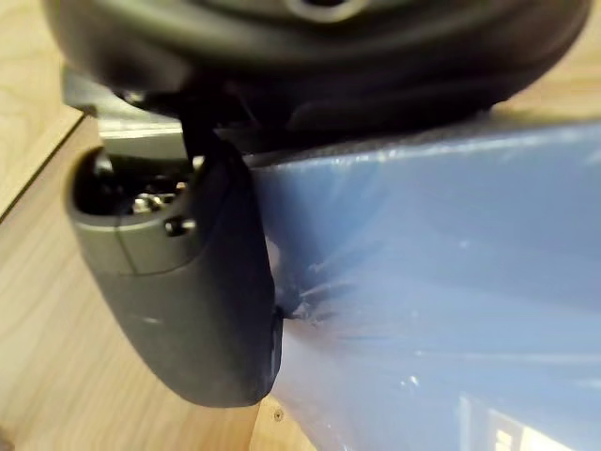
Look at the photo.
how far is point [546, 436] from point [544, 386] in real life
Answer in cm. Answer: 2.9 cm or so.
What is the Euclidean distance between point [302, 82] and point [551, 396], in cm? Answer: The distance is about 9.9 cm.
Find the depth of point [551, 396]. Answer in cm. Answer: Point [551, 396] sits about 7.4 cm away.
